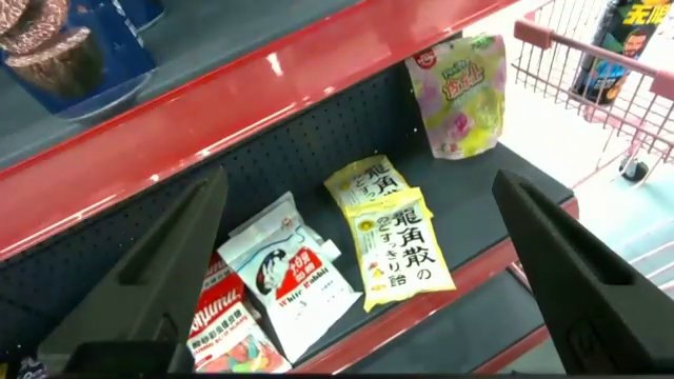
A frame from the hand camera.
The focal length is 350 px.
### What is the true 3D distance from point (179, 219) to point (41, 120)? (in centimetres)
16.3 cm

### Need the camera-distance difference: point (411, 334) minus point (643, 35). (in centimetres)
39.6 cm

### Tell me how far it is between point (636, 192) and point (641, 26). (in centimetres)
79.2 cm

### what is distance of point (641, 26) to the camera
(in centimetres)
44.9 cm

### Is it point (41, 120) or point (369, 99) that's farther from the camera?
point (369, 99)

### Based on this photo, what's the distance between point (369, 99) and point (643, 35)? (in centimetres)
38.6 cm

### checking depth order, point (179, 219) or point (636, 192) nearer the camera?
point (179, 219)

